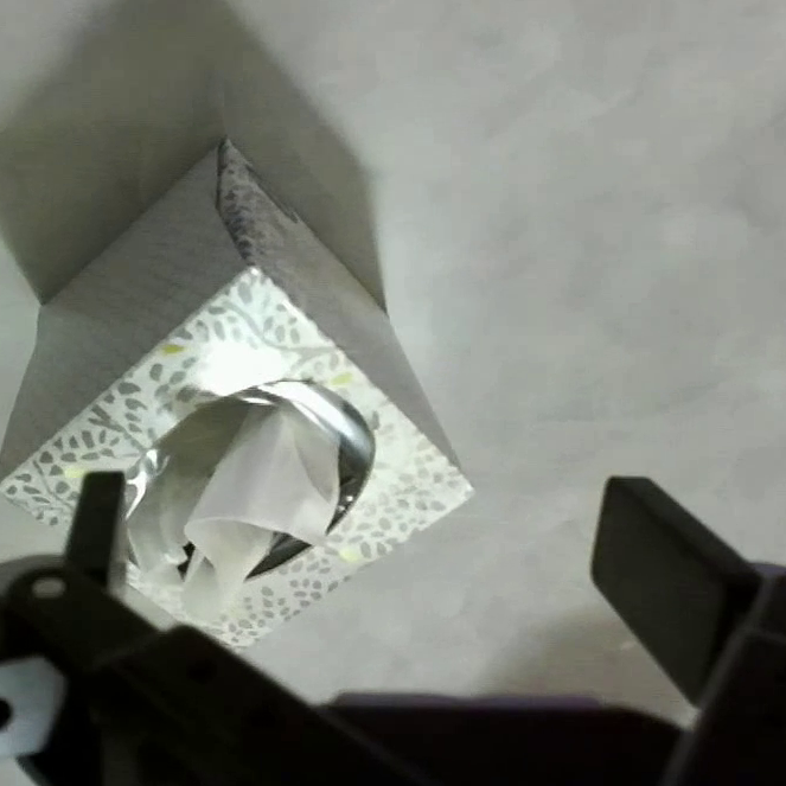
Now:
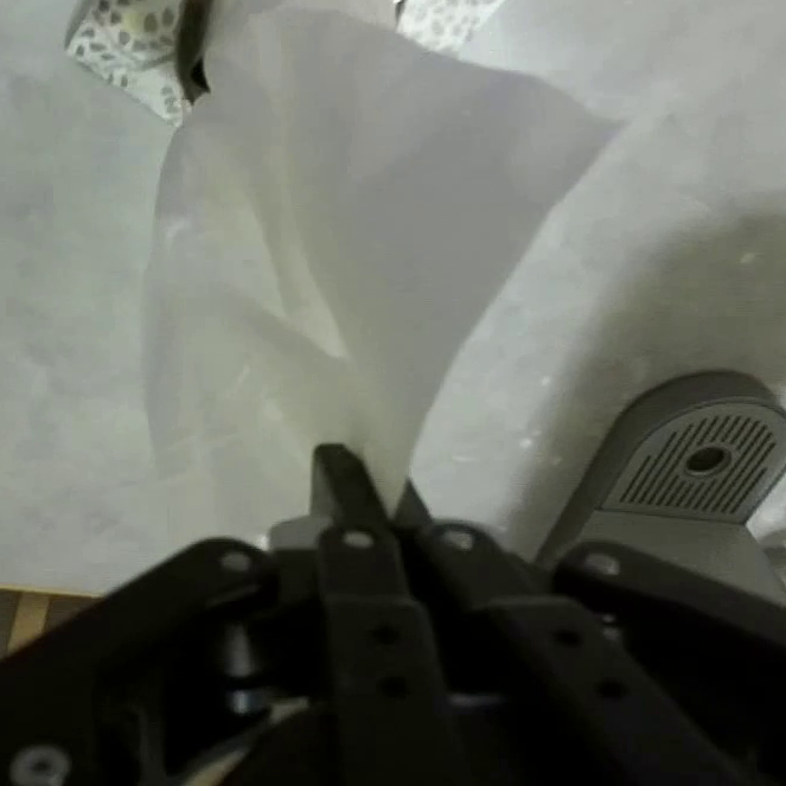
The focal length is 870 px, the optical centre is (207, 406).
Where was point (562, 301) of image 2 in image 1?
[452, 661]
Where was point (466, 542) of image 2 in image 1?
on the gripper
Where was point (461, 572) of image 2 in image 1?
on the gripper
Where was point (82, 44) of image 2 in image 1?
[10, 490]
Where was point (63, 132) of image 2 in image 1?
out of view
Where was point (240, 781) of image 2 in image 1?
on the gripper
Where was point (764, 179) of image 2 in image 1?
hidden
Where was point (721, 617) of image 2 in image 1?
on the gripper
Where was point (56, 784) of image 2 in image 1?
on the gripper
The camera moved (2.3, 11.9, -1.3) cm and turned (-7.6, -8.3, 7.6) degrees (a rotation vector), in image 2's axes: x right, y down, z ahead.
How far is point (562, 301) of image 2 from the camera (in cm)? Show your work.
Same point in image 1: (452, 661)
Lens distortion: small
Corrected for the turn = (452, 661) rotated by (7.6, 8.3, -7.6) degrees = (611, 507)
Shift in y = 507 - 301 = 206 px
Pixels from centre = 507 - 406 = 101 px
Depth = (focal length × move down - pixels from centre × move ahead) / shift = (870 × 11.9 - 101 × (-1.3)) / 206 = (10353 - (-131.3)) / 206 = 10484.3 / 206 = 50.9 cm
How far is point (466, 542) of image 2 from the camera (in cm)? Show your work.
Same point in image 1: it moves with the camera, so can't triangulate
Depth by eye ≈ 12.7 cm
